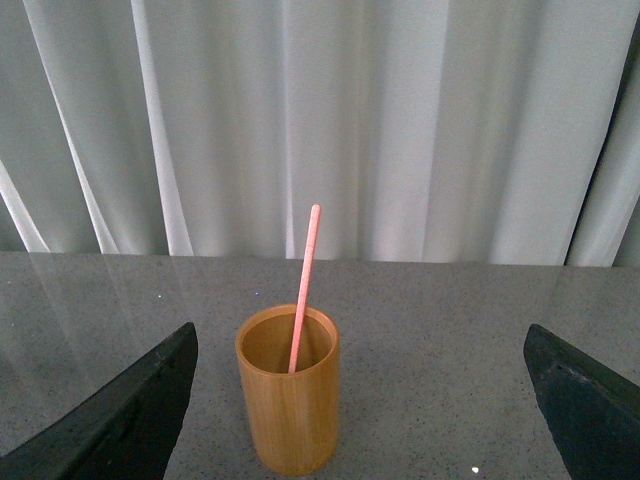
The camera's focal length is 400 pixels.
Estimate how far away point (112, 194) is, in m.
0.620
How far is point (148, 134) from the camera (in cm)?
59.7
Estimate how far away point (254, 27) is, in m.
0.507
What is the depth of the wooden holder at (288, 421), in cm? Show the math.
True size ≈ 7.6 cm
Edges: (243, 389), (338, 389)
Apparent size = 338 - 243 = 95 px
Distance = focal length * true size / apparent size = 400 * 7.6 / 95 = 32.0 cm
